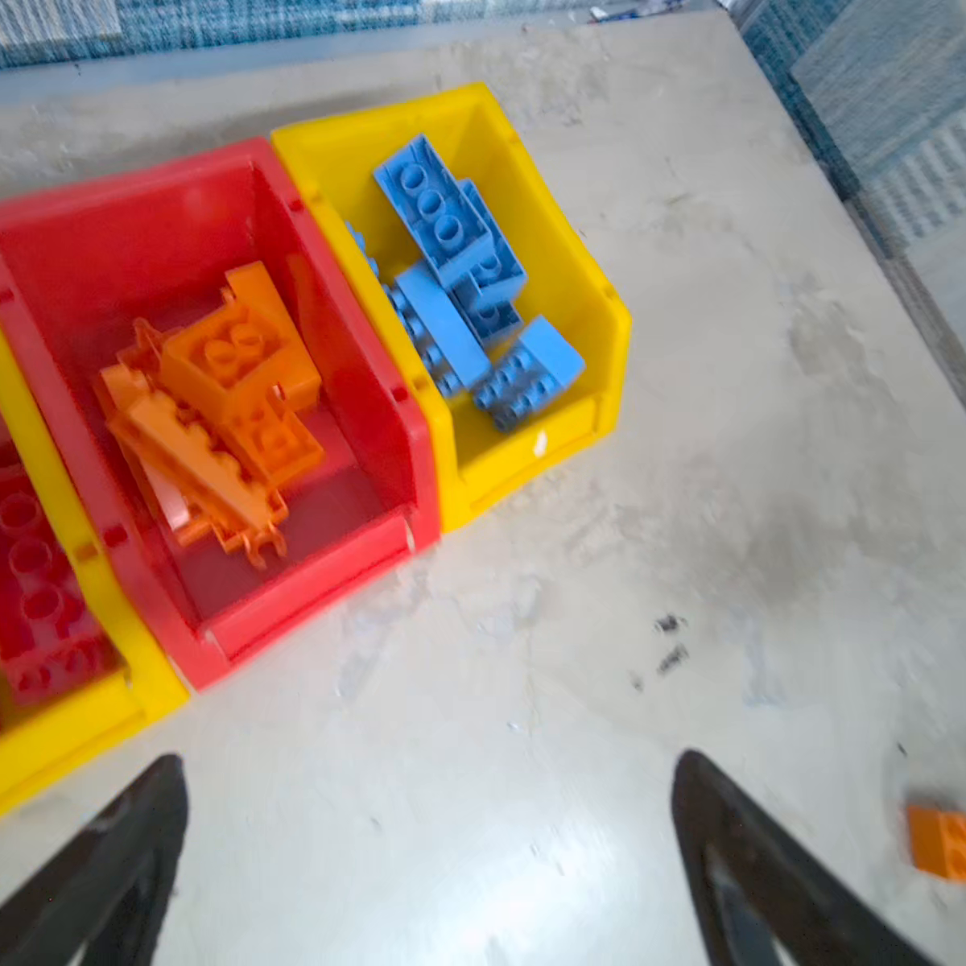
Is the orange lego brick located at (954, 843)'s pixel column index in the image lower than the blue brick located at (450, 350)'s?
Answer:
no
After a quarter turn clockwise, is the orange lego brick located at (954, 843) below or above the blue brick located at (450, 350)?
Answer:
below
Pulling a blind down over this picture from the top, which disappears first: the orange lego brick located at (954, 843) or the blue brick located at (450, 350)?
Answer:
the blue brick
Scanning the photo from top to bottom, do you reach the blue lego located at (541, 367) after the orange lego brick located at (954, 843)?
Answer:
no
